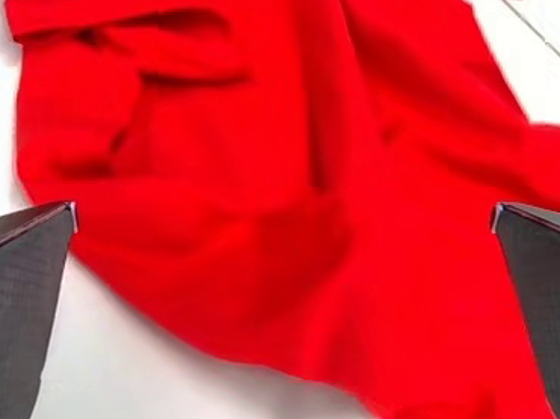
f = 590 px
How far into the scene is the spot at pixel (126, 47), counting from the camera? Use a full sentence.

The range from the camera to the spot at pixel (126, 47) is 23.3 centimeters.

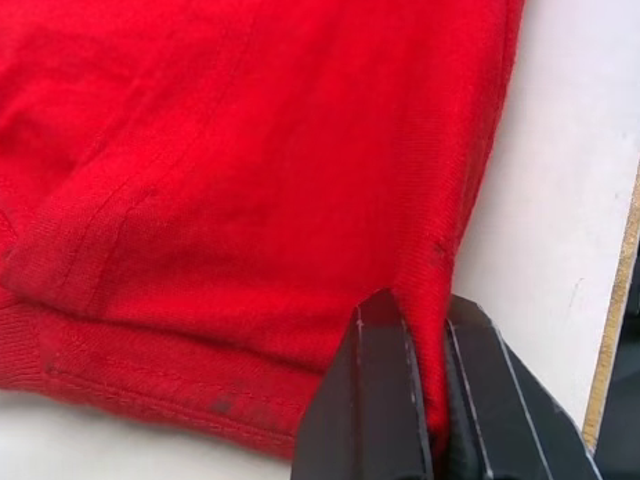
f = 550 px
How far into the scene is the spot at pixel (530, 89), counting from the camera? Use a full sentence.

The range from the camera to the spot at pixel (530, 89) is 12.8 centimeters.

